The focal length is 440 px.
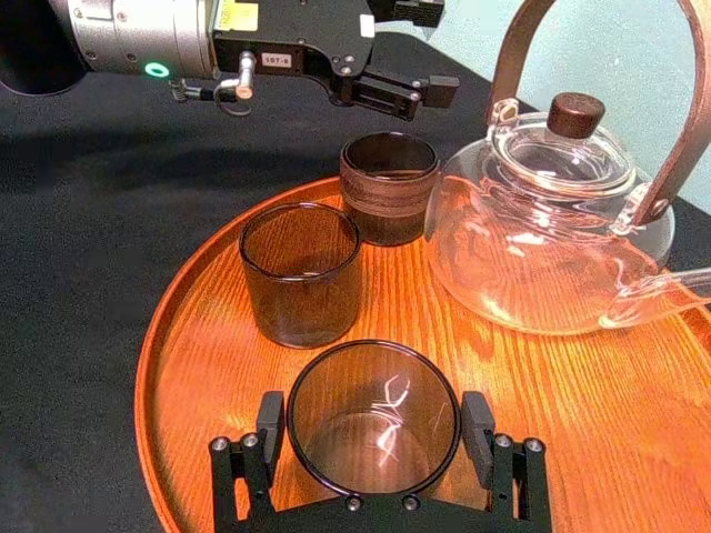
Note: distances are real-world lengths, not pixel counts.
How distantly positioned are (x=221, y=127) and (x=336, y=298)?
1.045 ft

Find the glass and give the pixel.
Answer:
(372, 428)

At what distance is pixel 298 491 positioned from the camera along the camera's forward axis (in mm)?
189

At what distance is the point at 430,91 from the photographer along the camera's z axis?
26.2cm

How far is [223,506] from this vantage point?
136 mm

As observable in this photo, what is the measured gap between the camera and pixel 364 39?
26.6 cm

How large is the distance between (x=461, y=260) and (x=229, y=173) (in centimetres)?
24.6

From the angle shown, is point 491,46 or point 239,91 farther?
point 491,46

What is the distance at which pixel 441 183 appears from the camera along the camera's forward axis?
0.893ft

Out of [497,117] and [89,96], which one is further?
[89,96]

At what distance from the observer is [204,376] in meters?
0.239

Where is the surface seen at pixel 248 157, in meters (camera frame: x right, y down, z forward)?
(-0.107, -0.113, 0.424)

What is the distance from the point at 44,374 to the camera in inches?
9.61

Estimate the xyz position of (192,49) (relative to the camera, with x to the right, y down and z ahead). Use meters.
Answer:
(-0.097, -0.131, 0.254)

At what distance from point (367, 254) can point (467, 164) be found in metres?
0.095

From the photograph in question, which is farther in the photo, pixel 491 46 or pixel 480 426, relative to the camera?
pixel 491 46

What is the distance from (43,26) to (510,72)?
0.272 meters

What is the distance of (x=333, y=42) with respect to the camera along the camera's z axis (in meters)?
0.264
